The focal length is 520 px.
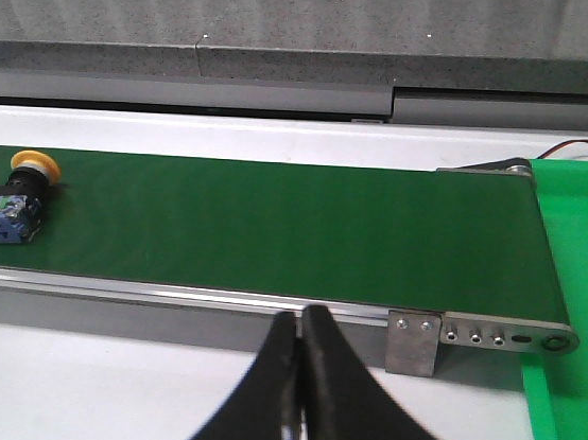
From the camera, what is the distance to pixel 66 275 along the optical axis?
37.8 centimetres

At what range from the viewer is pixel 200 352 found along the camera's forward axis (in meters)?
0.41

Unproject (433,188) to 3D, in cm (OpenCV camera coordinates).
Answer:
(11.4, -2.6, 42.8)

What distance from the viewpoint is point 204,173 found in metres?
0.46

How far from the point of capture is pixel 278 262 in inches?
14.83

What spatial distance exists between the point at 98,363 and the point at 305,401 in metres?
0.36

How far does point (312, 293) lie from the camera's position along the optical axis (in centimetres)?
35.5

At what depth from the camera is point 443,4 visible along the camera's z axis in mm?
663

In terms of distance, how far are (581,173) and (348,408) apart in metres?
0.51

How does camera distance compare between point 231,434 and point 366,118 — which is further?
point 366,118

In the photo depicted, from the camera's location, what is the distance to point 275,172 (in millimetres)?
453

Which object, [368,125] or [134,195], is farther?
[368,125]

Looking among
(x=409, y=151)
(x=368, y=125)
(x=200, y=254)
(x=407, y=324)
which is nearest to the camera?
(x=407, y=324)

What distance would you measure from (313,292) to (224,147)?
0.31m

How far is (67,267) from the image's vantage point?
1.254 feet

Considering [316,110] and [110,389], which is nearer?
[110,389]

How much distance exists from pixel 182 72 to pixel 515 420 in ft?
1.62

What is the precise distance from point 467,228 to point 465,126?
0.27 meters

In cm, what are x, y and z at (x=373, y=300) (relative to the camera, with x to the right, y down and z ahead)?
(5.2, 5.3, 34.8)

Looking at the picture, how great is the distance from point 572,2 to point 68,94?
0.65 meters

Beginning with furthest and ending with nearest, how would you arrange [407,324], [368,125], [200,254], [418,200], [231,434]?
[368,125]
[418,200]
[200,254]
[407,324]
[231,434]

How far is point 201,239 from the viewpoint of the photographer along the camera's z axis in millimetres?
398

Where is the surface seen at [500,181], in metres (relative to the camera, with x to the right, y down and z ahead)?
(0.169, -0.031, 0.429)
